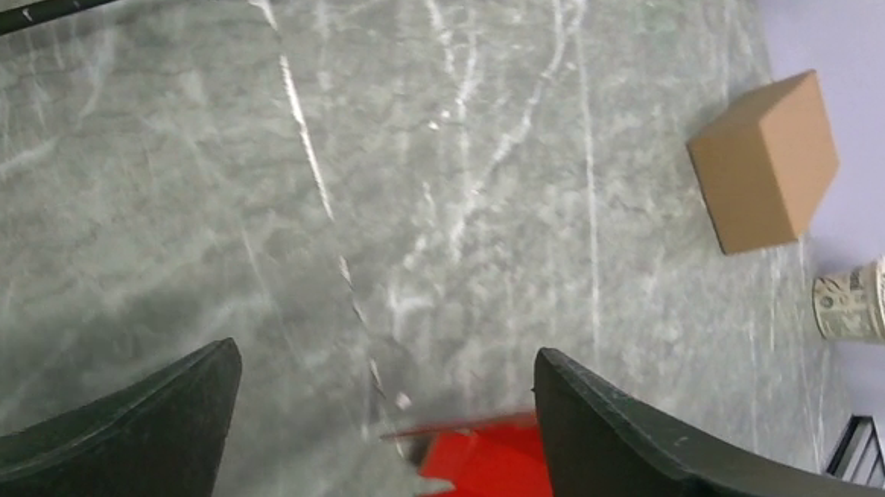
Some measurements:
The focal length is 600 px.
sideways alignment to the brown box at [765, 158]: right 251 mm
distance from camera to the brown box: 409 mm
